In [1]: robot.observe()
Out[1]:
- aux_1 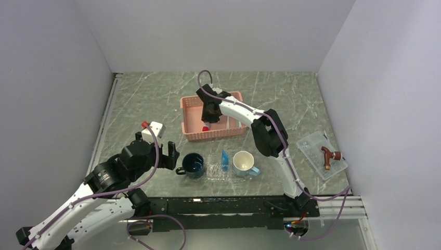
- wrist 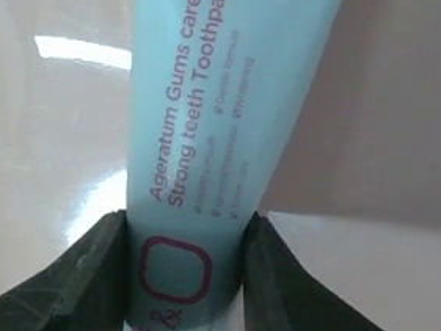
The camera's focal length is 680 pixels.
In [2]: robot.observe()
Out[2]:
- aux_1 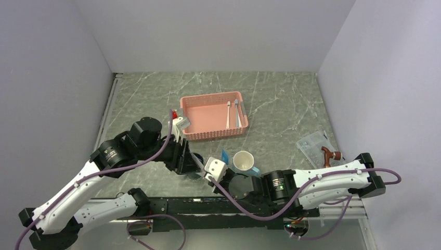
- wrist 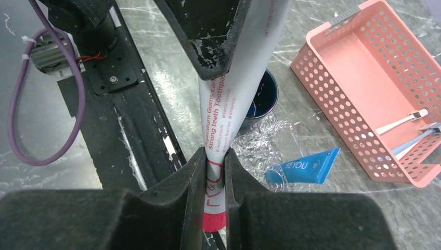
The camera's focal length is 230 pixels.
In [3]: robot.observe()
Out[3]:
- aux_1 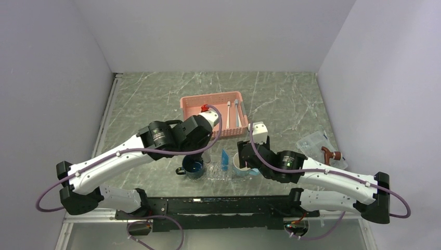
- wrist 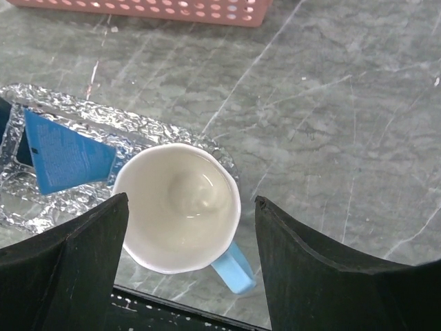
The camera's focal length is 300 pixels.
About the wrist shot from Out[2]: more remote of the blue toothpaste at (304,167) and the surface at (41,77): The surface at (41,77)
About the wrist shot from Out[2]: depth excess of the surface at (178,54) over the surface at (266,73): 0.077 meters
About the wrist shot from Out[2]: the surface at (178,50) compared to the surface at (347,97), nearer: The surface at (347,97)
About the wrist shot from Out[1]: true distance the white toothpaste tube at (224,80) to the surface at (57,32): 0.053 meters
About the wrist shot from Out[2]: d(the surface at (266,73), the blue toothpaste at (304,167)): 0.144 meters
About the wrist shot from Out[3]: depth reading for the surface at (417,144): 0.304 meters
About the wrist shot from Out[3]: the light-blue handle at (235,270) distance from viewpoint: 0.196 meters
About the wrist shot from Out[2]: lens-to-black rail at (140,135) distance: 0.359 meters
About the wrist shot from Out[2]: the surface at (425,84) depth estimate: 0.434 meters
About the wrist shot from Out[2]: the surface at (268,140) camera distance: 0.397 meters
